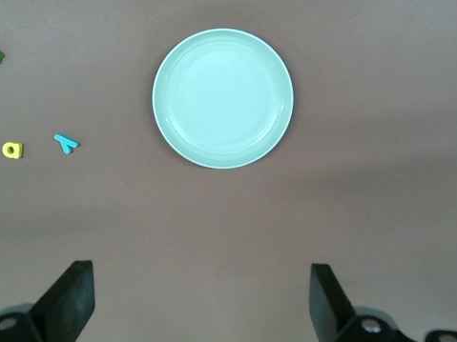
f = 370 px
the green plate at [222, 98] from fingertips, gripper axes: right 0.2 in / up 2.9 in / forward 15.2 in
